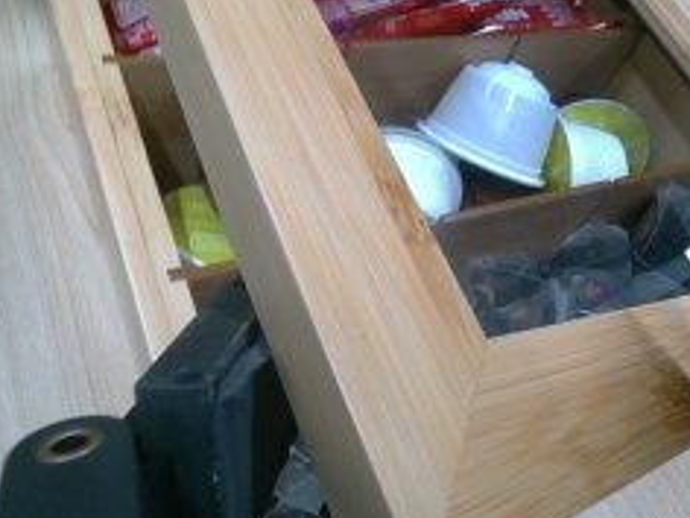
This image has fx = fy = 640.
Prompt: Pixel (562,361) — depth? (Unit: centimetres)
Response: 8.7 centimetres

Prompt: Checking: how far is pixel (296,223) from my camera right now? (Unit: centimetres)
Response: 8.1 centimetres

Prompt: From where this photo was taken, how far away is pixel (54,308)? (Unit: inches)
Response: 8.7 inches

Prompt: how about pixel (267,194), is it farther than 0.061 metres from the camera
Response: yes

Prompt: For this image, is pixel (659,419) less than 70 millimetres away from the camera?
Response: no

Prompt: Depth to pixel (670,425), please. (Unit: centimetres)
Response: 8.8 centimetres

